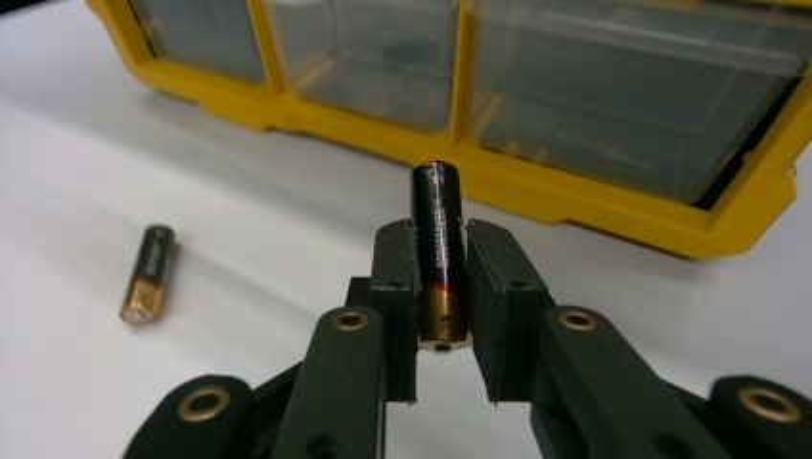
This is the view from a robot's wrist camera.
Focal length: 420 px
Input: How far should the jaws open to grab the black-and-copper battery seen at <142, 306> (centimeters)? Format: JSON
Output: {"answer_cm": 1.3}
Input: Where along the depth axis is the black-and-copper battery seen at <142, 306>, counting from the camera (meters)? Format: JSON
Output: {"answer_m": 0.169}
